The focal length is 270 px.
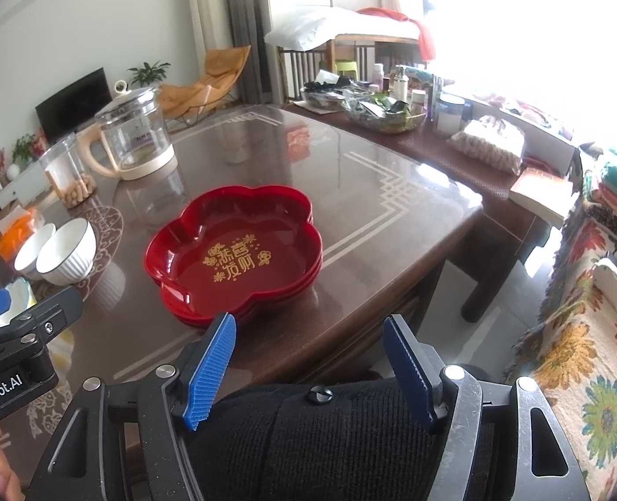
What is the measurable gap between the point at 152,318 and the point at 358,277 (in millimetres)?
225

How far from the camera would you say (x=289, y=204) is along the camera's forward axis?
29.8cm

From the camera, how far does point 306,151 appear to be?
19.06 inches

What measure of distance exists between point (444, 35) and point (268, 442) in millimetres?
3253

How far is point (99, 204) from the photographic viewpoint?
0.441 metres

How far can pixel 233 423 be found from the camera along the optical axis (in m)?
0.146

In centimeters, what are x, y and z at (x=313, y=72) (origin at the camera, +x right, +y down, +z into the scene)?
(4.8, -150.3, 194.2)

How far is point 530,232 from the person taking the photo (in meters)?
0.412

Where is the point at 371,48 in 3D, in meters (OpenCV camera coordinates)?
(0.732, -2.314, 2.412)

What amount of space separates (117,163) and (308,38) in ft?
5.009

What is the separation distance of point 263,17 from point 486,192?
247.4cm

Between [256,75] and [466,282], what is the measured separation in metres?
2.455

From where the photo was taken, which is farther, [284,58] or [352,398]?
[284,58]

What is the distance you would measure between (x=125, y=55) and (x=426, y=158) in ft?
9.807

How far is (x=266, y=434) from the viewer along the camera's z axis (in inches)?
5.30

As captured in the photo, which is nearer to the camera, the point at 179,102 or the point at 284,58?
the point at 179,102

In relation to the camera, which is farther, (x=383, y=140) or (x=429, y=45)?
(x=429, y=45)

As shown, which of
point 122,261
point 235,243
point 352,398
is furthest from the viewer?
point 122,261

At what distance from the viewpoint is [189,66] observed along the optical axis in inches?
86.97

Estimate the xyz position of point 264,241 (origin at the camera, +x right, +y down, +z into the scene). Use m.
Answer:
(-0.047, -0.010, 0.289)

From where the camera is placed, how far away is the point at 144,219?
0.382 m

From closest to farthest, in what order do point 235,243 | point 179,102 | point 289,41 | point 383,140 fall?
point 235,243
point 383,140
point 289,41
point 179,102

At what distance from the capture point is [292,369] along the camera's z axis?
21.9 centimetres
